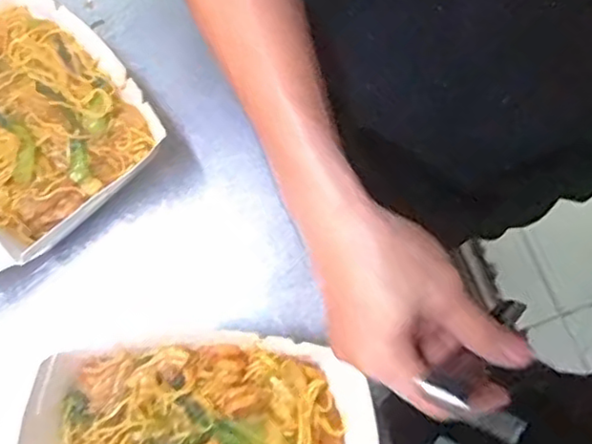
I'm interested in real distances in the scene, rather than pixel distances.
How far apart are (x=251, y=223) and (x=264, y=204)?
0.02m

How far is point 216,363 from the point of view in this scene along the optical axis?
0.44 meters

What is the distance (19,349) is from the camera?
491mm

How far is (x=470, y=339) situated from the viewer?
0.35m

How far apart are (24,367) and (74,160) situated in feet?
0.58

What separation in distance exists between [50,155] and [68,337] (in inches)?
6.14

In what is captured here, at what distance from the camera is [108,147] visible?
44.3 centimetres

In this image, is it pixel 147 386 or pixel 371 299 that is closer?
pixel 371 299

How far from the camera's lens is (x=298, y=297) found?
1.643 ft

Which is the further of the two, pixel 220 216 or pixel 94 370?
pixel 220 216

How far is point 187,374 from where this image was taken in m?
0.43

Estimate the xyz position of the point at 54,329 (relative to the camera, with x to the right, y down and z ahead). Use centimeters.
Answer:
(-19.3, 8.5, 50.0)

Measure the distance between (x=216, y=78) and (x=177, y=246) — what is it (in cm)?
14.3

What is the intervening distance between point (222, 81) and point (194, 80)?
0.91 inches

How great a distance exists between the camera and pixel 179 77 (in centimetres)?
51.9

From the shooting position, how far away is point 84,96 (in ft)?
1.47

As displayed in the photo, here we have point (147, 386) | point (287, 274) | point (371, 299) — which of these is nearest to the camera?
point (371, 299)

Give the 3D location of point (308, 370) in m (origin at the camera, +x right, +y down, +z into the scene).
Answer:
(0.005, 0.099, 0.450)

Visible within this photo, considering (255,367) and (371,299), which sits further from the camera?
(255,367)

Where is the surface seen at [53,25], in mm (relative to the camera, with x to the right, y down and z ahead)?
(-183, -148, 453)

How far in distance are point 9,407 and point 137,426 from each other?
13.3 cm

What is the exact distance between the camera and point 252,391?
0.43 m

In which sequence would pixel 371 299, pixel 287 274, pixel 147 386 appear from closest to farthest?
pixel 371 299 < pixel 147 386 < pixel 287 274
